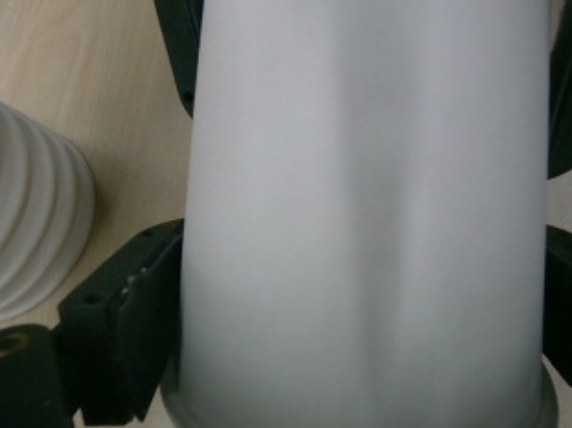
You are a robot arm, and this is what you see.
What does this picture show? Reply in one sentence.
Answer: A close-up of a smooth, rounded object between dark gripper fingers, with a ribbed object to the left on a wood-look surface.
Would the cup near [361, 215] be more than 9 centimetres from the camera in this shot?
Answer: no
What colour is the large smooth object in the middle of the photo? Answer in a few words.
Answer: White or pale grey
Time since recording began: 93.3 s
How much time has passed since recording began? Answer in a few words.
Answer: 93.3 s
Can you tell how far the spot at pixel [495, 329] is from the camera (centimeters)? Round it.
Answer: 6
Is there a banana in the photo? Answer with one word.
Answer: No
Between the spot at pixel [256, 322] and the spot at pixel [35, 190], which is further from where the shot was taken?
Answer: spot at pixel [35, 190]
